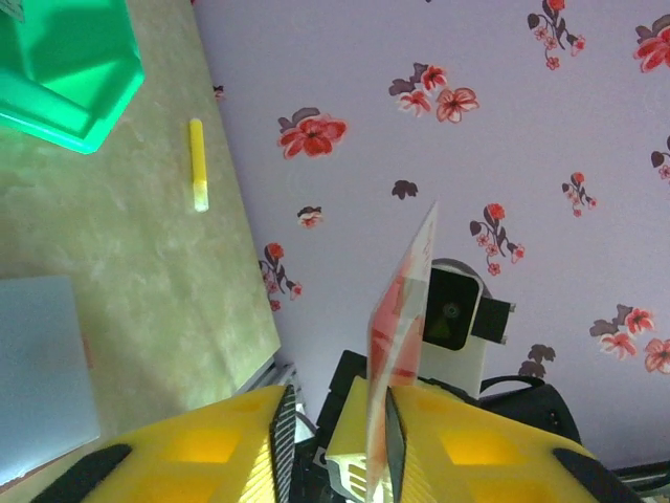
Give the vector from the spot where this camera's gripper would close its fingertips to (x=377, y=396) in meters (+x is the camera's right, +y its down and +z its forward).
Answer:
(0.009, 0.004, 0.001)

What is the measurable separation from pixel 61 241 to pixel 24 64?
0.401ft

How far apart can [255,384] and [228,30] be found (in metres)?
0.586

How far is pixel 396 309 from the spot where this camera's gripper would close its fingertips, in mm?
21

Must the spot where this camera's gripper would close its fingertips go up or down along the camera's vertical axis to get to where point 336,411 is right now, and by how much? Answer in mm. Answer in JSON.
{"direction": "down", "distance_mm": 56}

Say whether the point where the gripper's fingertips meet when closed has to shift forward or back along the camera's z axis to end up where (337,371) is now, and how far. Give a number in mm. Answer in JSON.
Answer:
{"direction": "forward", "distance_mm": 135}

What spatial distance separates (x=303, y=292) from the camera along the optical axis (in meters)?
0.708

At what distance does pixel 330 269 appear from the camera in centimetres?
70.1

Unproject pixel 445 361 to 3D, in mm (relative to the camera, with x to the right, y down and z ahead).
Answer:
(59, 59, 220)

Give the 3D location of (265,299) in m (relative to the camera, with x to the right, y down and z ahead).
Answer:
(-0.111, 0.077, 0.659)

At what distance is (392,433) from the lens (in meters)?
0.088

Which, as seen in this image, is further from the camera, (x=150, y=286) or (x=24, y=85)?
(x=150, y=286)

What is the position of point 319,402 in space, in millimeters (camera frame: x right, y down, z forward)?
(-26, 263, 712)

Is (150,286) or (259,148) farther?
(259,148)

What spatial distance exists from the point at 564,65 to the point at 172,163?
61.1 centimetres

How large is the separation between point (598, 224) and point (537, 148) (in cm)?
15.6

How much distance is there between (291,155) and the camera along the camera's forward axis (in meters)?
0.701

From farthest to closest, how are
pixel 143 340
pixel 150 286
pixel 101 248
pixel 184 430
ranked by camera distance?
pixel 150 286 > pixel 143 340 > pixel 101 248 > pixel 184 430

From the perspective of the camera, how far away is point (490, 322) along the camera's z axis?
21.8 cm

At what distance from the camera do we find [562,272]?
0.662 meters

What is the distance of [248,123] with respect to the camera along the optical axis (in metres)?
0.707

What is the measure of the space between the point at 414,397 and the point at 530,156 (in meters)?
0.677

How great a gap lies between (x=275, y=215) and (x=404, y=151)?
24.2 cm

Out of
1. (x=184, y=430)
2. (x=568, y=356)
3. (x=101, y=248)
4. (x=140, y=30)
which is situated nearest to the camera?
(x=184, y=430)

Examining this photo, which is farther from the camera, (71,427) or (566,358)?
(566,358)

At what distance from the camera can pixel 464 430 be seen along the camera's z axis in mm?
69

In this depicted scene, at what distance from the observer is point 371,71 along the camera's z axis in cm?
68.2
